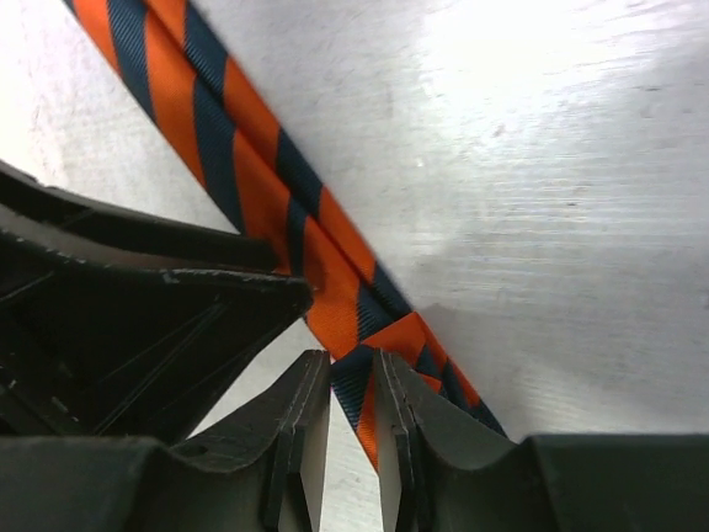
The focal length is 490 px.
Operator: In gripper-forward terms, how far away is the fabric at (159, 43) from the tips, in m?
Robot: 0.107 metres
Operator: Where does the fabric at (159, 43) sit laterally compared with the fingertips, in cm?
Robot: left: 7.0 centimetres
